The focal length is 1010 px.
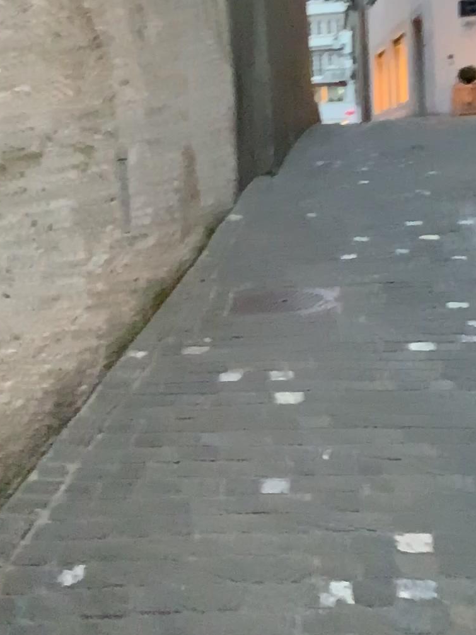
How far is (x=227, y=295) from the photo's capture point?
15.8 ft

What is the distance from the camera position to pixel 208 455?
9.77 feet

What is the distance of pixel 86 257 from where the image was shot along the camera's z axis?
11.8 ft

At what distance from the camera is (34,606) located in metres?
2.22

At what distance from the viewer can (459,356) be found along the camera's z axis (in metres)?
3.74

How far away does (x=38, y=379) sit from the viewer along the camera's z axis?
305cm

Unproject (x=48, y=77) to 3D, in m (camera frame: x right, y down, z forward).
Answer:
(-0.60, -0.77, 3.21)

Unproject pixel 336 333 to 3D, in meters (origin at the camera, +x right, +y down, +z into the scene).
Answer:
(0.40, 0.06, 4.09)

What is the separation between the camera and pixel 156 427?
10.5 ft

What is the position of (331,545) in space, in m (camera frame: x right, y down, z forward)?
(0.23, 0.54, 2.43)

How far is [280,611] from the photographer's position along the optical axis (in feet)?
7.11

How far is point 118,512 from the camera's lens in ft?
8.66
